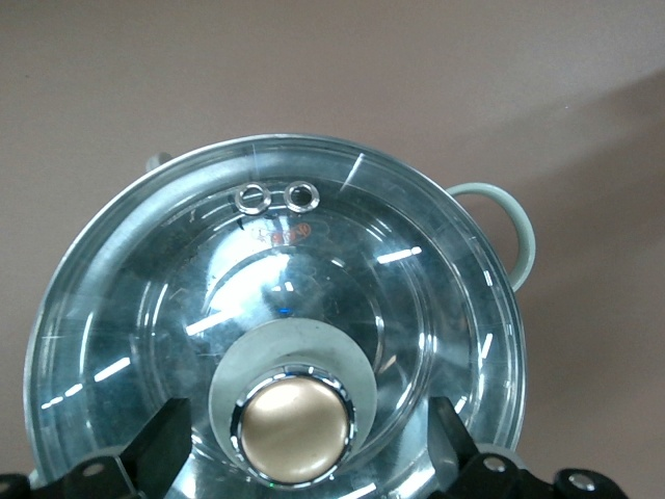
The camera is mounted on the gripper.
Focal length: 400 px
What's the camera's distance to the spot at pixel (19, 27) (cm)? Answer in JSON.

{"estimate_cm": 30.6}

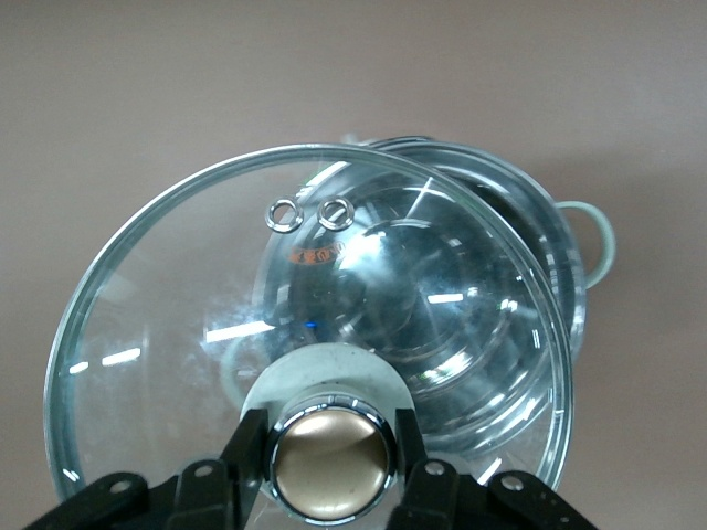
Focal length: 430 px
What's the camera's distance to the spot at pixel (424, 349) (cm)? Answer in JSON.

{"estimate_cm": 22.4}

